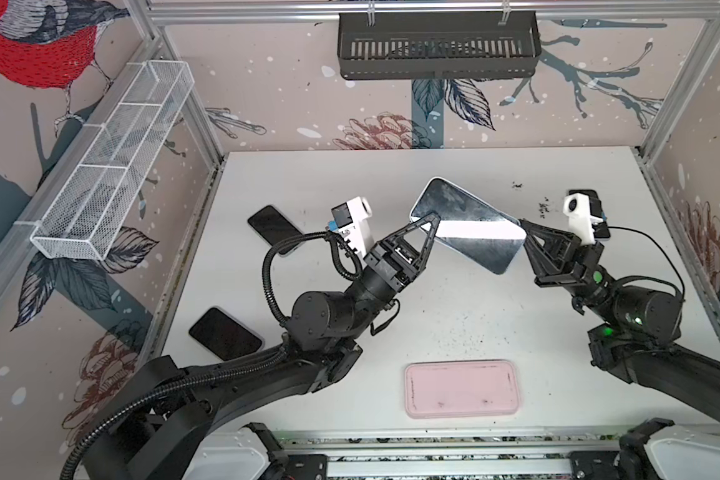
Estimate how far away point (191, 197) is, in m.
1.193
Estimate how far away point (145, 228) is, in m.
0.977
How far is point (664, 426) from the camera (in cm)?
66.3
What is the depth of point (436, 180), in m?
0.609
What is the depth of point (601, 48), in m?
1.062
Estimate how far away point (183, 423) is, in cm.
41.9
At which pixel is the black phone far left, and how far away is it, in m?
(269, 223), 1.072 m
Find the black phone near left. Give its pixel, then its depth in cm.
(210, 325), 93.2 cm
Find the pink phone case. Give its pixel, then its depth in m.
(448, 387), 0.818 m
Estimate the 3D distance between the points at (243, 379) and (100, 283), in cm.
51.8
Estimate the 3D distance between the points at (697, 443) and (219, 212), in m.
1.046
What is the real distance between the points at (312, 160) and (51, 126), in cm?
62.0
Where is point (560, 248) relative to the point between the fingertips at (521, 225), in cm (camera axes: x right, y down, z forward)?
5.5, 3.3, 0.1
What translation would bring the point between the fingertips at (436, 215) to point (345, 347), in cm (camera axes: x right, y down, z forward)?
-12.2, 17.8, 0.0
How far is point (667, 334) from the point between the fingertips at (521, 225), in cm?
22.4
